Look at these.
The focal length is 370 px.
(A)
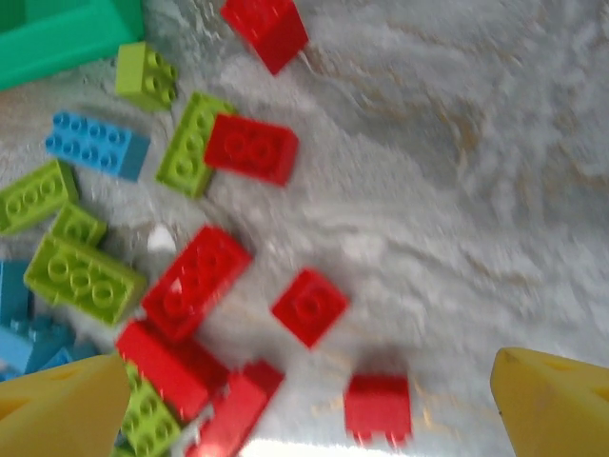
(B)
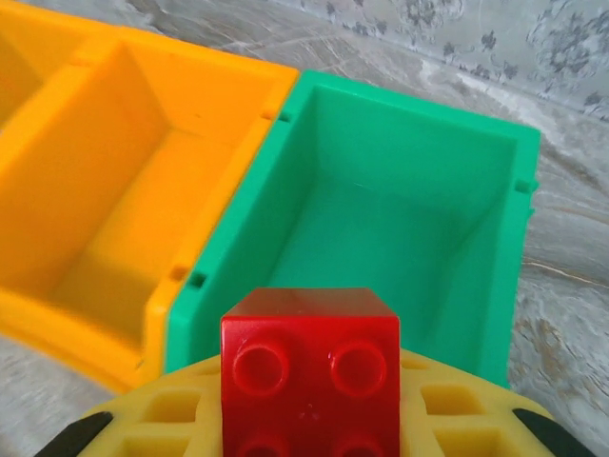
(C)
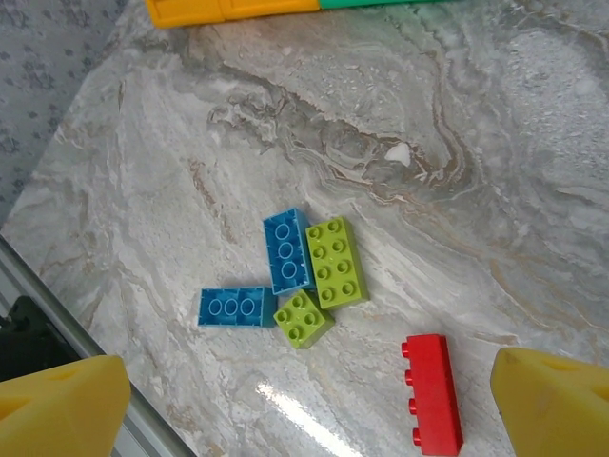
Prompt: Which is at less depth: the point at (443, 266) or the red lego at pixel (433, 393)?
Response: red lego at pixel (433, 393)

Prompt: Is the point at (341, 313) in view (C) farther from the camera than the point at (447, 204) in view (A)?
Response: yes

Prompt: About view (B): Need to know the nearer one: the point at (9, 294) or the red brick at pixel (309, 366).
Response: red brick at pixel (309, 366)

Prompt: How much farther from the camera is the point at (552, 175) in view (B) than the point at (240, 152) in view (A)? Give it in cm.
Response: 4

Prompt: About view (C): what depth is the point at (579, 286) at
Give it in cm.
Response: 22

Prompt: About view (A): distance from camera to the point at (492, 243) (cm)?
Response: 20

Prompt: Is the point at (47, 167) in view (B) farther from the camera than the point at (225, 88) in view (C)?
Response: no

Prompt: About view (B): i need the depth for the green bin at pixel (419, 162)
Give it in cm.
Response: 20

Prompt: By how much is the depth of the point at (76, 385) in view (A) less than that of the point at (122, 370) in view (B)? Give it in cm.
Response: 9

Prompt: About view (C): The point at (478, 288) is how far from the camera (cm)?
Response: 24

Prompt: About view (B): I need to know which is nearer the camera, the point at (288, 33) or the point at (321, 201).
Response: point at (321, 201)

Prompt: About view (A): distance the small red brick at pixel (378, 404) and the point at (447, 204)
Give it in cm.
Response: 11

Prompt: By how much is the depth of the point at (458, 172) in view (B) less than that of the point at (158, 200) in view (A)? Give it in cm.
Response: 5

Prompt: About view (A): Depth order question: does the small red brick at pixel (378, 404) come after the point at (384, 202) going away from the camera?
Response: no

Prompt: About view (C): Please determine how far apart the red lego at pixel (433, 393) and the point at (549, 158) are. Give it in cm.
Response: 17

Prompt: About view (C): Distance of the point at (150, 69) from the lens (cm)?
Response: 49

